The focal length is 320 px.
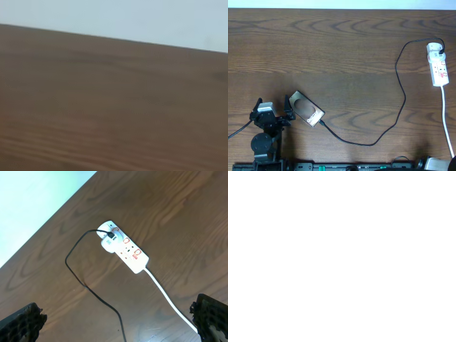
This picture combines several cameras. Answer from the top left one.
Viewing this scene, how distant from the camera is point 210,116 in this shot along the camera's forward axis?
16.30 inches

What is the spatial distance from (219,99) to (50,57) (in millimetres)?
300

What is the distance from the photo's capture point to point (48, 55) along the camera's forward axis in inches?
23.55

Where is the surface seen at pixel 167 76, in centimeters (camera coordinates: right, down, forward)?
(8.6, -1.4, 51.6)

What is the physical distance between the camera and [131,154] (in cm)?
35.9

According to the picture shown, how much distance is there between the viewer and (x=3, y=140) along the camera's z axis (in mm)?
398

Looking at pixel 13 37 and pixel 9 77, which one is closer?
pixel 9 77

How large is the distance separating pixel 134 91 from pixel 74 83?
0.302ft

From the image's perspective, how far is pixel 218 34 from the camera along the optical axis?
58.3 centimetres

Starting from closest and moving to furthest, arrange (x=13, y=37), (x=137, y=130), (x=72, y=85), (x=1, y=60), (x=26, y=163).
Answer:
(x=26, y=163)
(x=137, y=130)
(x=72, y=85)
(x=1, y=60)
(x=13, y=37)

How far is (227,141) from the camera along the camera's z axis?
364 millimetres

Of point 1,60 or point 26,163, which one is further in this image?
point 1,60

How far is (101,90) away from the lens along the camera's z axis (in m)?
0.49

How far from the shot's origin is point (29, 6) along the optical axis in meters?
0.70

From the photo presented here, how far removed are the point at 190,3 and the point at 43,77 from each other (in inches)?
11.07

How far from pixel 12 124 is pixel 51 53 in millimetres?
211

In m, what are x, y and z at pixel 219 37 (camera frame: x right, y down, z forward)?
(0.197, -0.091, 0.584)

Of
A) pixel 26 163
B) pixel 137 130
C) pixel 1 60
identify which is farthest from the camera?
pixel 1 60

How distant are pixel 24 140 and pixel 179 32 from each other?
350mm

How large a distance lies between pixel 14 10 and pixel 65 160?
0.45m

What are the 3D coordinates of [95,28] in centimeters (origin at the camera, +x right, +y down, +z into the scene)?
(-3.3, -11.3, 67.1)

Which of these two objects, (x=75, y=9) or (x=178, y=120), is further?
(x=75, y=9)

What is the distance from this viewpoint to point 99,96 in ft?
1.55
